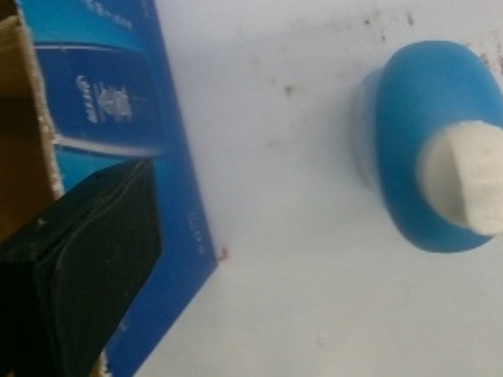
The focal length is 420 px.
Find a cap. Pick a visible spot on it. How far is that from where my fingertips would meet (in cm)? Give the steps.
Where the fingertips would meet: pixel (344, 174), depth ≈ 11.4 cm
Cap: pixel (472, 177), depth ≈ 12.2 cm
Ahead = object depth − fingertip depth = 12.2 − 11.4 = 0.8 cm
Right of the fingertips ≈ 3.8 cm
Down from the fingertips ≈ 0.2 cm
Total distance = √(ahead² + right² + down²) = √(0.8² + 3.8² + 0.2²) = 3.9 cm
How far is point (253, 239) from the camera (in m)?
0.326
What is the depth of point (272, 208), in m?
0.324
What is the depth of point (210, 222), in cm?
32.6
